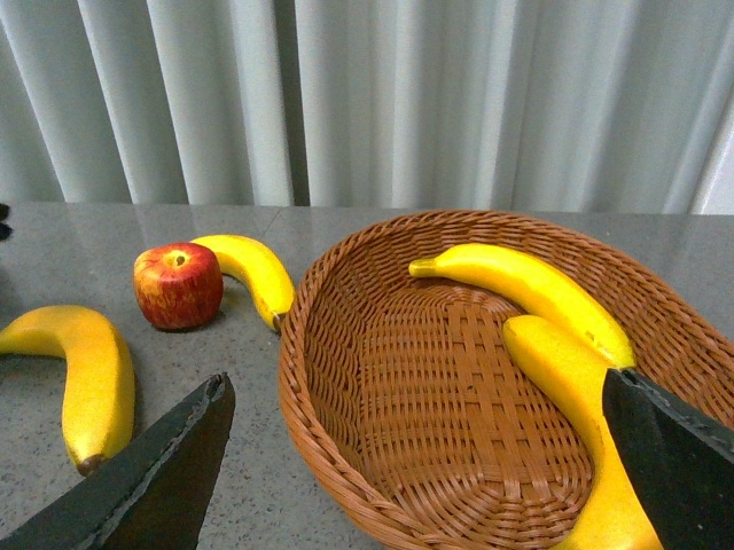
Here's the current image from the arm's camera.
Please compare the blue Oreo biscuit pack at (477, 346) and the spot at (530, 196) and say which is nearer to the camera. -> I don't see a blue Oreo biscuit pack.
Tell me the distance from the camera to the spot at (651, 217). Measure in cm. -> 61.8 cm.
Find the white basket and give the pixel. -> There isn't a white basket in this view.
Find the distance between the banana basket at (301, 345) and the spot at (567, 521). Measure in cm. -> Approximately 16.6 cm.
